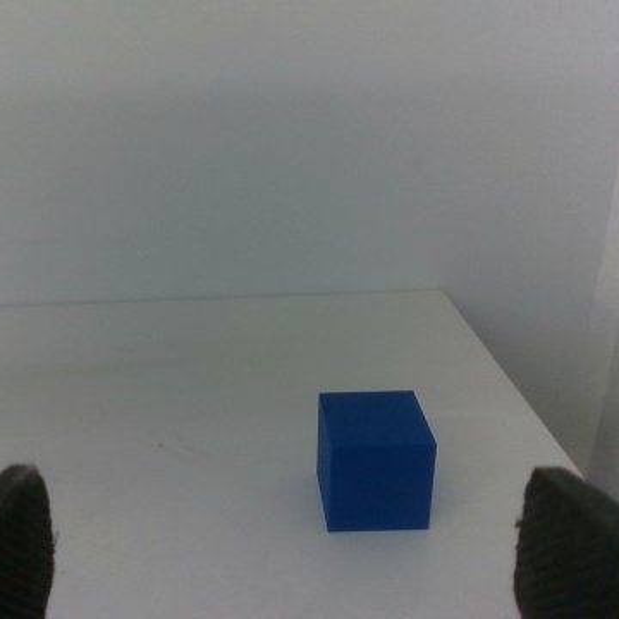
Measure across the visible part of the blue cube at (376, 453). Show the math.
Actual size ≈ 6.8 cm
Endpoints: (375, 393), (379, 530)
Size in the image = √((379 - 375)² + (530 - 393)²) = 137 px
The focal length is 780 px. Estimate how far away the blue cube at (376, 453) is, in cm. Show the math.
Distance = focal length × actual size / size in the image = 780 × 6.8 / 137 = 38.7 cm
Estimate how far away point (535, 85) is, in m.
0.608
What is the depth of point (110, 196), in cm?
62.7
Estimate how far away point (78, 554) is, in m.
0.372
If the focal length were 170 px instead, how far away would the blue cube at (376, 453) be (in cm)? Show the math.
Distance = focal length × actual size / size in the image = 170 × 6.8 / 137 = 8.4 cm
